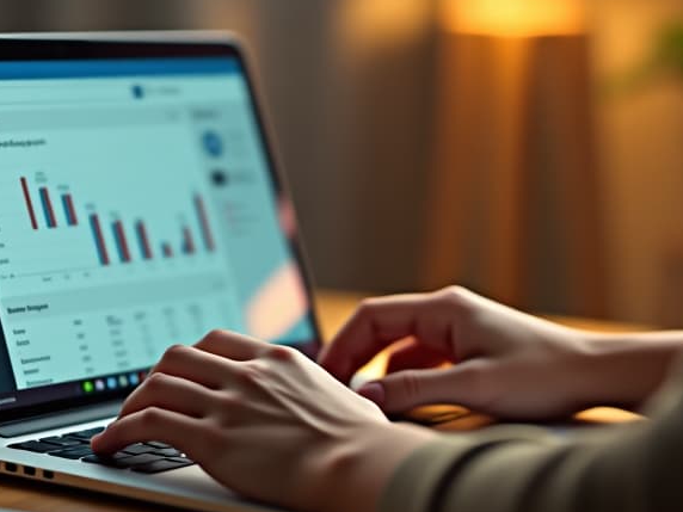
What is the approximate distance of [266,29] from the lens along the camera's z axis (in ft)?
9.71

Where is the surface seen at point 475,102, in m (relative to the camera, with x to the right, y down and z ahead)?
(0.25, -0.28, 2.81)

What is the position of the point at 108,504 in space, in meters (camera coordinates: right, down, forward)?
(-0.12, 0.13, 0.78)

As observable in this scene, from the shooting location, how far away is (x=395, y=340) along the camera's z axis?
104cm

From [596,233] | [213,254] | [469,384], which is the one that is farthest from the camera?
[596,233]

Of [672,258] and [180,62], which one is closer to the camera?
[180,62]

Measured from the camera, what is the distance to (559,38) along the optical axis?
2764 millimetres

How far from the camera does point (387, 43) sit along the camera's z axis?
3065 mm

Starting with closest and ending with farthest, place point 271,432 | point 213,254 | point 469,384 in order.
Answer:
point 271,432, point 469,384, point 213,254

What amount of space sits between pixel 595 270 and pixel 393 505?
2.23 meters

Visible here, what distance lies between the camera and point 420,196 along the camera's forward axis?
3.16 meters

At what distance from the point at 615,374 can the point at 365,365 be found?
0.63 feet

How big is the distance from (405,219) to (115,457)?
233 centimetres

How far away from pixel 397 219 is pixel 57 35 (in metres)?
2.10

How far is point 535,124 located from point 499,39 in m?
0.17

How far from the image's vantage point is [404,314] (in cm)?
103

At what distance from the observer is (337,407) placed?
763mm

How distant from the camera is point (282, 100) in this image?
3.00 metres

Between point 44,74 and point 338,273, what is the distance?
81.5 inches

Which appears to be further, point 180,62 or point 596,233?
point 596,233

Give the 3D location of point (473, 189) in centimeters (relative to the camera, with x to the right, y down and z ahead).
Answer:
(24, -12, 284)

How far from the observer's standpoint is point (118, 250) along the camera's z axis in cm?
104
